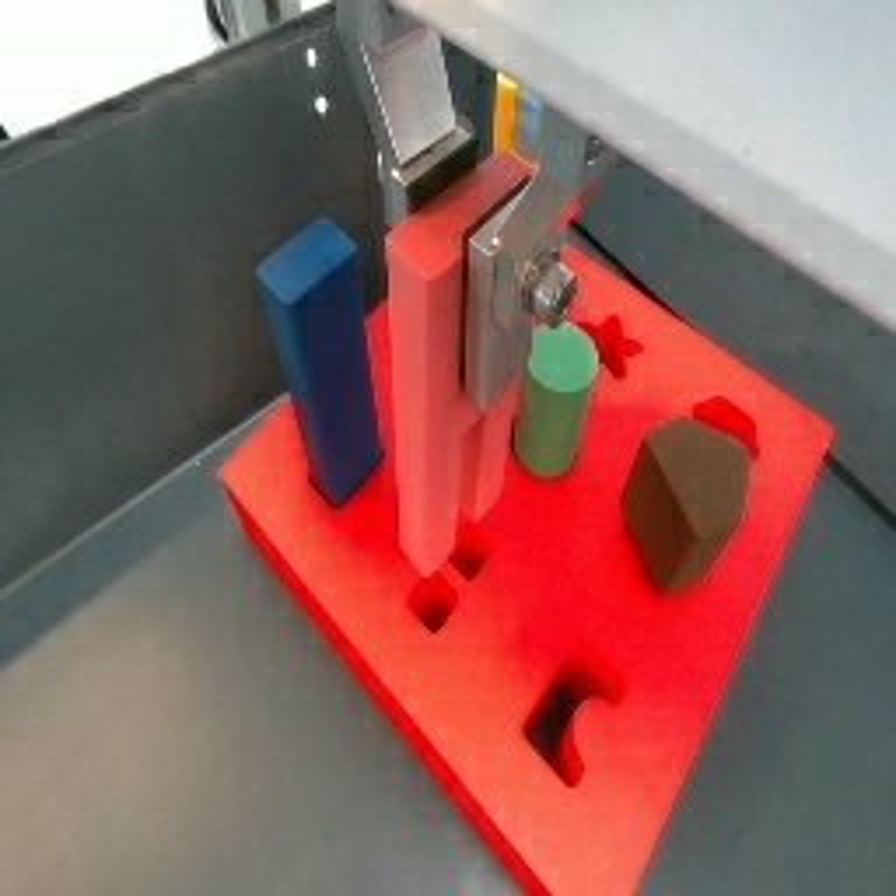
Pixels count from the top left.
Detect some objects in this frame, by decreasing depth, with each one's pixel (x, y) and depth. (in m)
red shape sorting board: [558, 701]; 0.268 m
green cylinder: [561, 376]; 0.237 m
brown block: [684, 495]; 0.209 m
blue block: [309, 288]; 0.191 m

